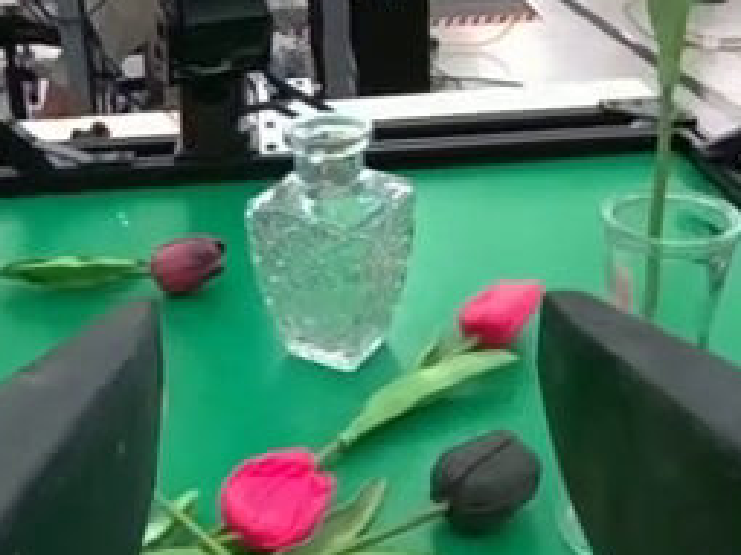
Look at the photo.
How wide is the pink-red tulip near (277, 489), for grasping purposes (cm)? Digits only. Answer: 4.6
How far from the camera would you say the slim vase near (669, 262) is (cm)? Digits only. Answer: 31.2
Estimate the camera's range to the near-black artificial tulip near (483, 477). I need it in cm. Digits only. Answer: 37.5
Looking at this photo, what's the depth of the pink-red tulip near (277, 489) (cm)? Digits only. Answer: 39.2
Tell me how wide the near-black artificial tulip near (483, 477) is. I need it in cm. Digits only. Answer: 4.2
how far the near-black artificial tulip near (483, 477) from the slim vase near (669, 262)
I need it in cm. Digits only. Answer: 12.0
